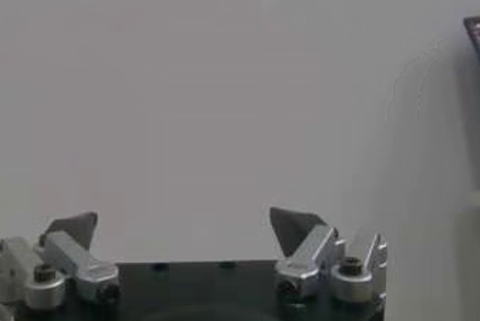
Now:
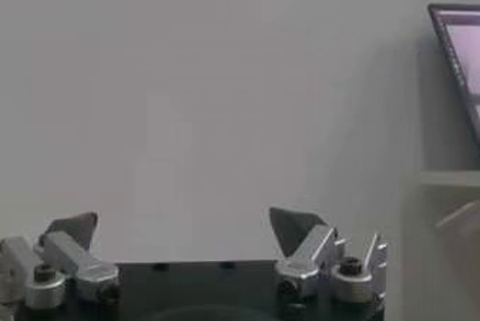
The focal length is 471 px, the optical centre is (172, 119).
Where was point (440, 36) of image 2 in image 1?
[479, 50]
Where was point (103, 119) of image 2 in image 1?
[142, 164]
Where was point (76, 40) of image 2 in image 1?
[110, 89]
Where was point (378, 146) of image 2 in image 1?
[423, 168]
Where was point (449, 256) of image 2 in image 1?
out of view
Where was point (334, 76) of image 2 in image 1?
[370, 100]
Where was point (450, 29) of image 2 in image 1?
out of view
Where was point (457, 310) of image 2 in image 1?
out of view
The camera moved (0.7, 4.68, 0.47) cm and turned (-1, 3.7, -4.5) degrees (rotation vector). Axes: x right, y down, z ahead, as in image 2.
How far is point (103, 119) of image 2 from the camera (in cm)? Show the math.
Match in image 1: (142, 164)
Lens distortion: small
With the camera's turn undone = (142, 164) rotated by (1, -3.7, 4.5) degrees = (108, 152)
Shift in y = 152 - 119 = 33 px
Pixels from centre = 152 - 119 = 33 px
Depth = (focal length * move down - pixels from centre * move ahead) / shift = (471 * 4.68 - 33 * 0.47) / 33 = (2204.28 - 15.51) / 33 = 2188.77 / 33 = 66.3 cm
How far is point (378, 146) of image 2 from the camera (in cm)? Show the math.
Match in image 1: (423, 168)
Lens distortion: small
With the camera's turn undone = (423, 168) rotated by (1, -3.7, 4.5) degrees = (381, 176)
Shift in y = 176 - 146 = 30 px
Pixels from centre = 176 - 119 = 57 px
Depth = (focal length * move down - pixels from centre * move ahead) / shift = (471 * 4.68 - 57 * 0.47) / 30 = (2204.28 - 26.79) / 30 = 2177.49 / 30 = 72.6 cm
